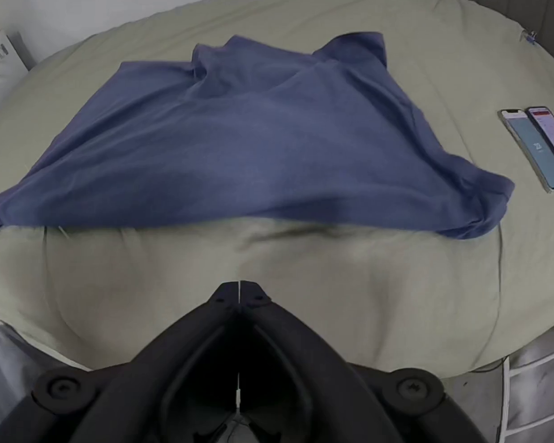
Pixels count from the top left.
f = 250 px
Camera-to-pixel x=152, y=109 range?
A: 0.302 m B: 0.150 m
A
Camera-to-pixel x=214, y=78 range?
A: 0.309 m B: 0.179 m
A
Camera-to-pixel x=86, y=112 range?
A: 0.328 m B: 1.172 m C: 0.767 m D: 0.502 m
A
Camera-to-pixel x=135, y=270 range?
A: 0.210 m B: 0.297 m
A
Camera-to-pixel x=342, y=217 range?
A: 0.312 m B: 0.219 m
B
